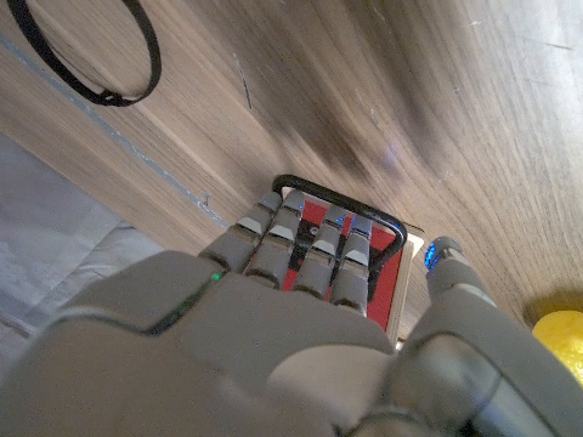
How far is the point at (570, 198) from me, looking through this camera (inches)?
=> 6.0 inches from the camera.
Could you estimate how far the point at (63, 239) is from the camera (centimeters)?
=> Close to 49.4 centimeters.
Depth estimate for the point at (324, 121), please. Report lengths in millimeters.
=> Roughly 196 millimeters from the viewpoint.
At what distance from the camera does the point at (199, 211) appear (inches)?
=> Its depth is about 15.2 inches.
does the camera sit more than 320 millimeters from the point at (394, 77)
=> nope
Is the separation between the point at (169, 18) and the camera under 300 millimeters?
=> yep
